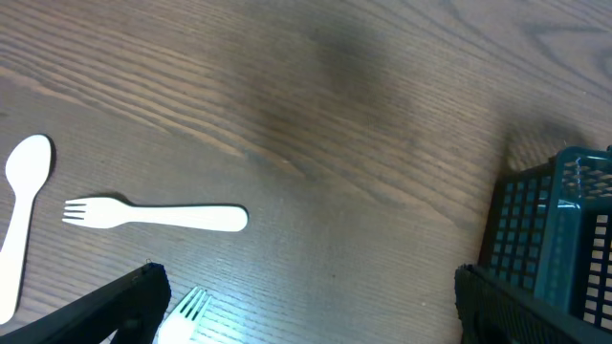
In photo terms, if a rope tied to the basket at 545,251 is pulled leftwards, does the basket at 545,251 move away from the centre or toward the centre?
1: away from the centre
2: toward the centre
2: toward the centre
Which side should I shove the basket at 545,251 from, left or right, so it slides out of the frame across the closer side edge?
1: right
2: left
2: left
